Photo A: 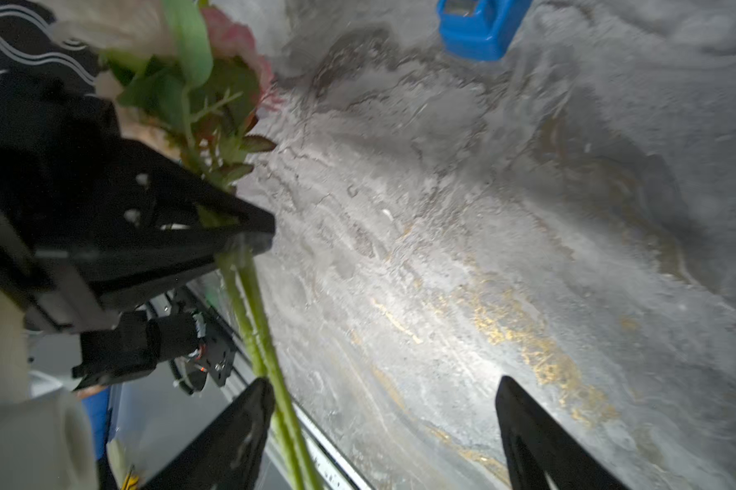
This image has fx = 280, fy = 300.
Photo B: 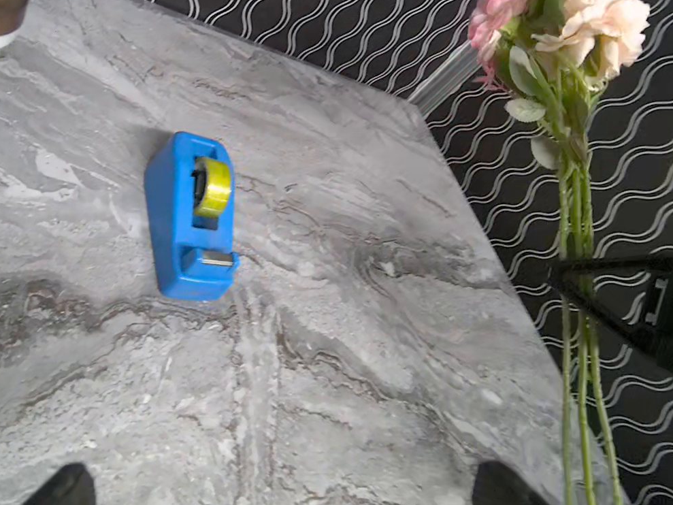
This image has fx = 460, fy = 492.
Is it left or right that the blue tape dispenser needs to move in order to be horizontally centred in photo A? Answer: left
